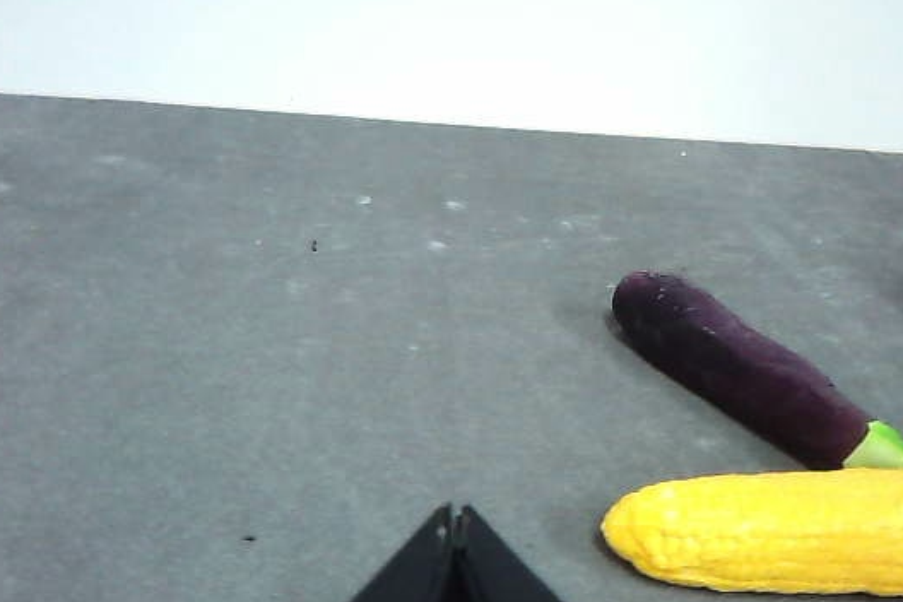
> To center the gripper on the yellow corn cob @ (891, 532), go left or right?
right
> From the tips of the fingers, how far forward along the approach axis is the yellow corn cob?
0.105 m
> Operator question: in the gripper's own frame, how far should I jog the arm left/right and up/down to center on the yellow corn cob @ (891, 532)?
0.142 m to the right, 0.065 m down
